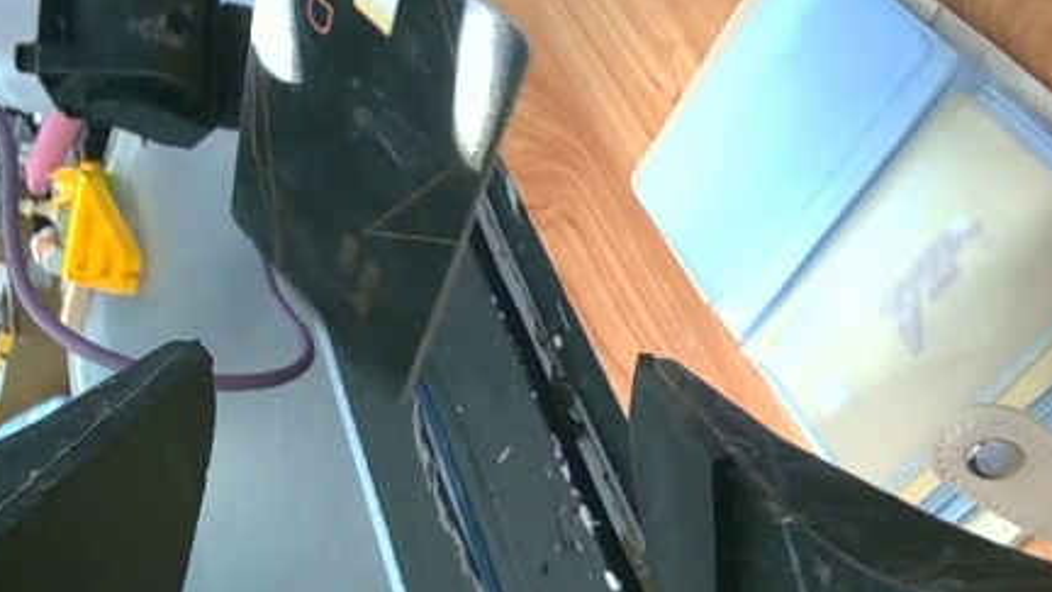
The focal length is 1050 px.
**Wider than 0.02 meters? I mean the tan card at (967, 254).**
yes

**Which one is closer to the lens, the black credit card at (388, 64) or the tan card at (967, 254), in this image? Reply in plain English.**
Out of the black credit card at (388, 64) and the tan card at (967, 254), closest to the camera is the black credit card.

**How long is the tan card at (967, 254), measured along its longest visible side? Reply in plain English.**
Based on the photo, the length of the tan card at (967, 254) is estimated at 0.084 meters.

